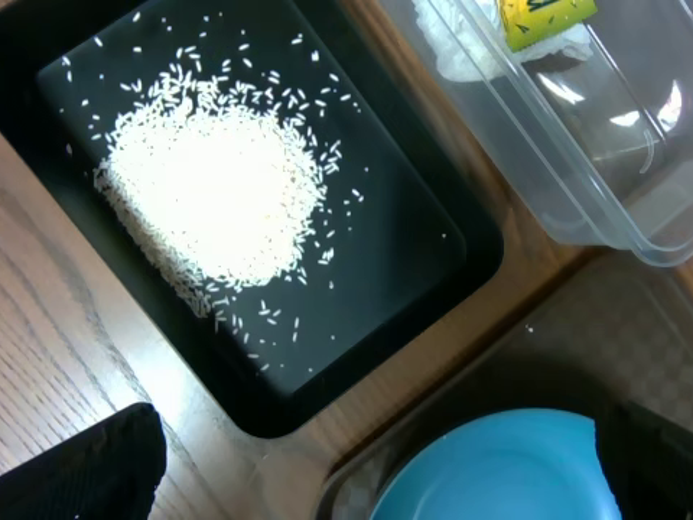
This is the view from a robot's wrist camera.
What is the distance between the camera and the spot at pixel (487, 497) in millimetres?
Around 305 mm.

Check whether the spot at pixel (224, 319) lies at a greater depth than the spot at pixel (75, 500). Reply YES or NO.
YES.

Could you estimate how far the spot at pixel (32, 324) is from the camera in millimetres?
It's about 292 mm away.

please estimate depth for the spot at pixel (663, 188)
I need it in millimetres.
It's roughly 287 mm from the lens.

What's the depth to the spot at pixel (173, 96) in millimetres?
It's about 295 mm away.

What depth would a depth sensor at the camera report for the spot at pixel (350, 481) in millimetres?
Estimated at 302 mm.

